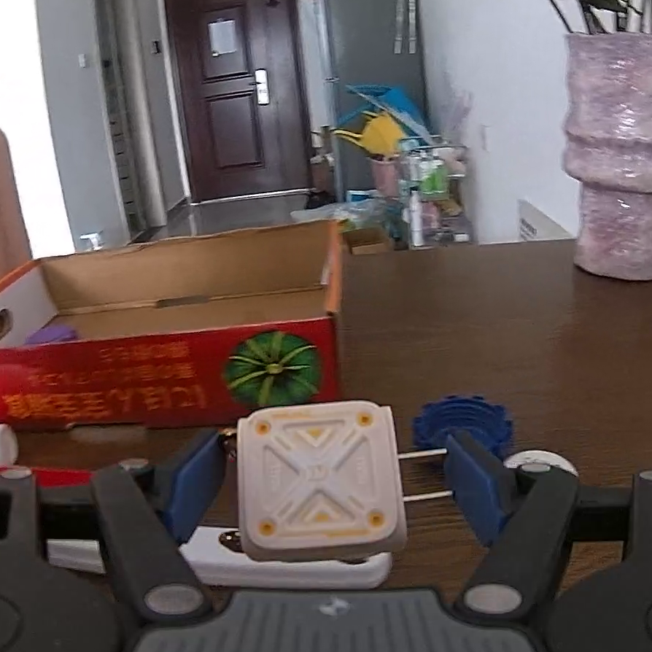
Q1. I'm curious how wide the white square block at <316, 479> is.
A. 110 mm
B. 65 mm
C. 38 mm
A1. C

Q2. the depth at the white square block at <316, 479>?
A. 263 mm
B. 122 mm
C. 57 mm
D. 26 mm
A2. B

